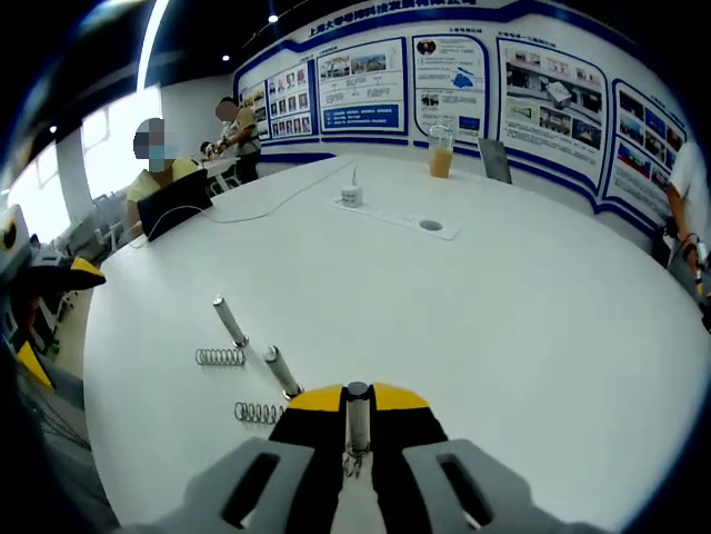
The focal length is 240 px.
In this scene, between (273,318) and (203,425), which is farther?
(273,318)

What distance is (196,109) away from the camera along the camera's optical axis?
2719 millimetres

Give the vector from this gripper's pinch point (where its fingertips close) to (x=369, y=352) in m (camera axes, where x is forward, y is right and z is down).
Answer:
(0.069, 0.004, 0.005)

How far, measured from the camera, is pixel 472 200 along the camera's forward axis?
50.9cm

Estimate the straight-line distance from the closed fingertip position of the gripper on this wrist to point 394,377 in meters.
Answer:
0.057

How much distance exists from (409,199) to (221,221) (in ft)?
1.412

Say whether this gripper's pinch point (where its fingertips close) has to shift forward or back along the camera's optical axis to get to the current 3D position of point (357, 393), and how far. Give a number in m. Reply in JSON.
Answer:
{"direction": "back", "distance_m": 0.022}

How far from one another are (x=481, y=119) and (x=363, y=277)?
196.4cm

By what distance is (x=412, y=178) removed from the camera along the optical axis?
26.13 inches

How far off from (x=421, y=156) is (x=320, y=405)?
2.297 m

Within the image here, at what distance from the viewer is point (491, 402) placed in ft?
0.475

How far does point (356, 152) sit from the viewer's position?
2399mm

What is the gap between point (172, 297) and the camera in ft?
0.835

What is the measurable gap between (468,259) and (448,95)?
1975 millimetres

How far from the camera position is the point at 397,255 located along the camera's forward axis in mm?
316

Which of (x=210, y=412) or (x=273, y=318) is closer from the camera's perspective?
(x=210, y=412)

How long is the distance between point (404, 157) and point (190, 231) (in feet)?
7.005

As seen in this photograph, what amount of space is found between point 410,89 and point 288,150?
2.123 m

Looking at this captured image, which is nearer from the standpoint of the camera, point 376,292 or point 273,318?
point 273,318

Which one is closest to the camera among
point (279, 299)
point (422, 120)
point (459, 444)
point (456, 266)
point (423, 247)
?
point (459, 444)

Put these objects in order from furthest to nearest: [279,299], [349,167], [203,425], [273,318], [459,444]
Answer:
[349,167] > [279,299] > [273,318] > [203,425] > [459,444]

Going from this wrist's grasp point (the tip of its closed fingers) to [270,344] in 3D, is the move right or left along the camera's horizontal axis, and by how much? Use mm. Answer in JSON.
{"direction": "left", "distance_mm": 88}

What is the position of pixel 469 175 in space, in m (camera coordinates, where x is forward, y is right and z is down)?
(0.762, 0.418, -0.380)

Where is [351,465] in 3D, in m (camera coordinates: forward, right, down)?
(0.116, -0.005, 0.125)

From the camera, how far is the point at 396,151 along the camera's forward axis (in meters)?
2.098

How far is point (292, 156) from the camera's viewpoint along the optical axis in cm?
307.2

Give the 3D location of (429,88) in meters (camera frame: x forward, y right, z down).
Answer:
(1.493, 0.611, -1.632)
